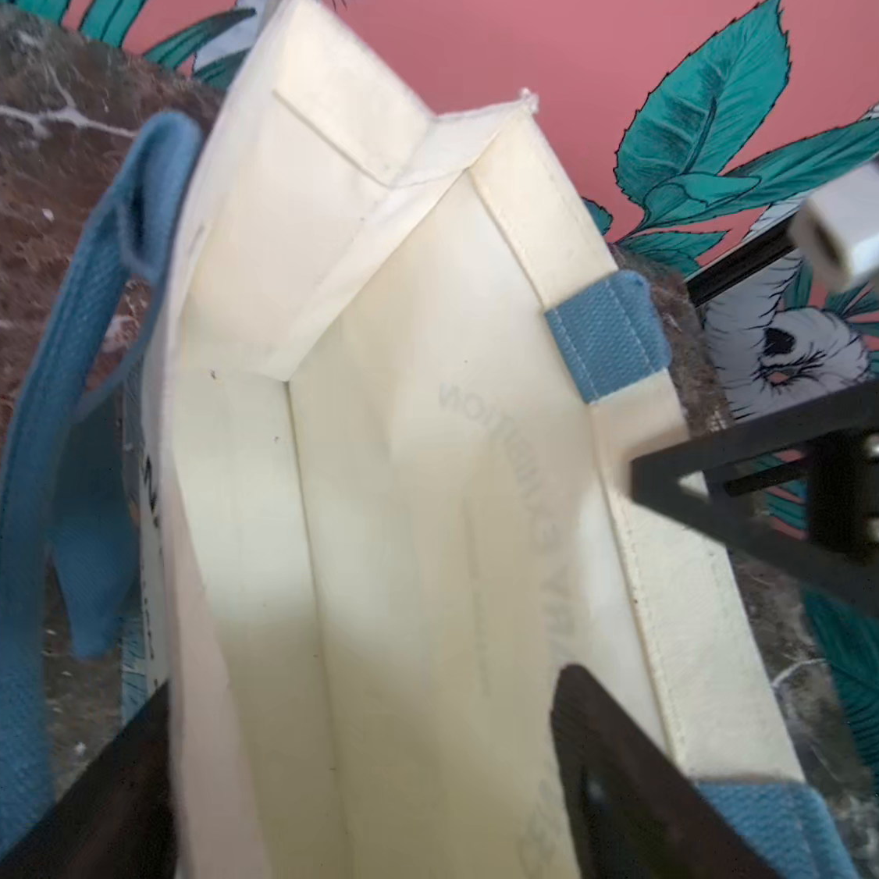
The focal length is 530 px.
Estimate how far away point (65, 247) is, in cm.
34.0
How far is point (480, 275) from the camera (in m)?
0.216
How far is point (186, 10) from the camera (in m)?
0.408
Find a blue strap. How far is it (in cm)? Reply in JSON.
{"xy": [603, 324], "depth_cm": 18.4}
